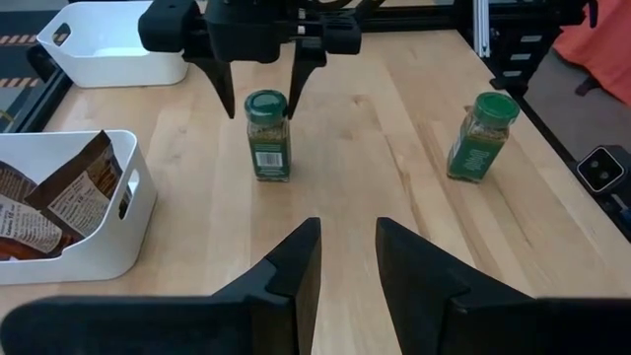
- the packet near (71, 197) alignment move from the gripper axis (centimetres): left by 21 and down by 5
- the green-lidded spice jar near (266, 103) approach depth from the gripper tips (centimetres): 24
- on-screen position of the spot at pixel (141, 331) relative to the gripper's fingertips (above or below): below
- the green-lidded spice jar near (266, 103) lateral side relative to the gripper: left
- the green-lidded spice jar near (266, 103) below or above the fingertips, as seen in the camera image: above
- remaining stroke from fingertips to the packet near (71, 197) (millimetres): 141
